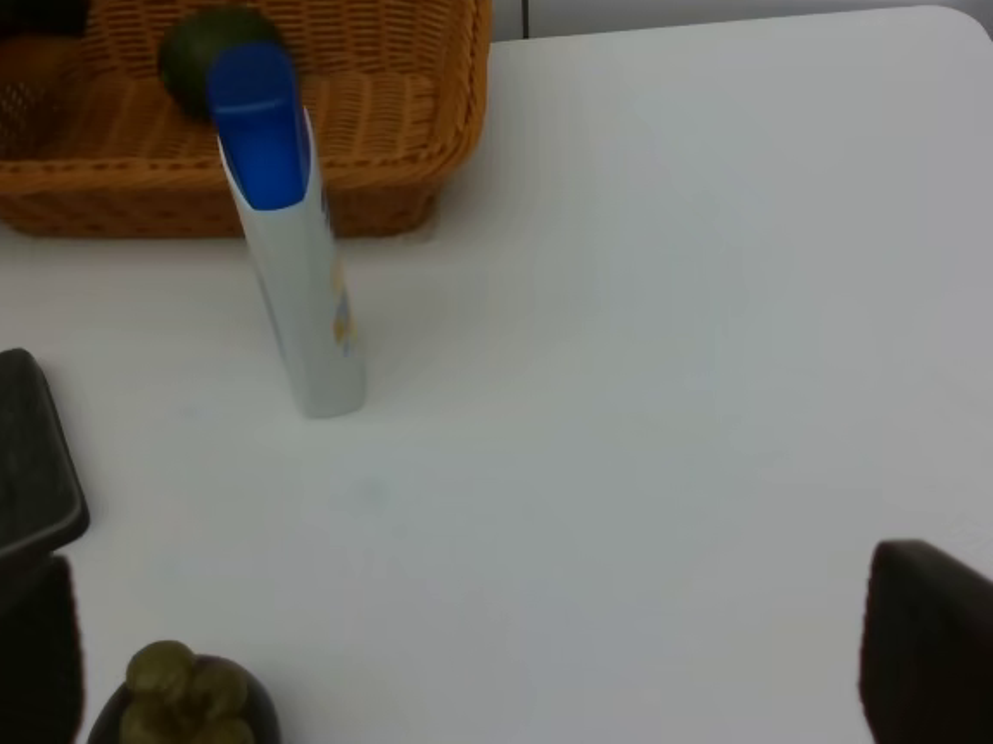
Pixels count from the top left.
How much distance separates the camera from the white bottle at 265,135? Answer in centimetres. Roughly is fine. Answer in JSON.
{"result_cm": 36}

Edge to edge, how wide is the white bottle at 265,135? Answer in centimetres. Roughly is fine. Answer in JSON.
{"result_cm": 3}

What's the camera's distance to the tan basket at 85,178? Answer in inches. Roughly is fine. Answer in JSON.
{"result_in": 19}

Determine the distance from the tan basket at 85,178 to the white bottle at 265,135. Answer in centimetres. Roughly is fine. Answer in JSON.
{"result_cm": 17}

